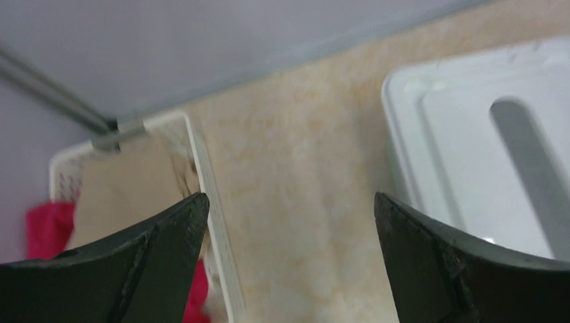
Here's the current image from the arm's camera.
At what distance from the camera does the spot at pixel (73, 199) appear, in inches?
15.9 inches

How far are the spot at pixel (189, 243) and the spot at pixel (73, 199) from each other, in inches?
15.2 inches

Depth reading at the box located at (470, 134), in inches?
10.6 inches

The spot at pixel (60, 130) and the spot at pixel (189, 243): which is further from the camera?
the spot at pixel (60, 130)

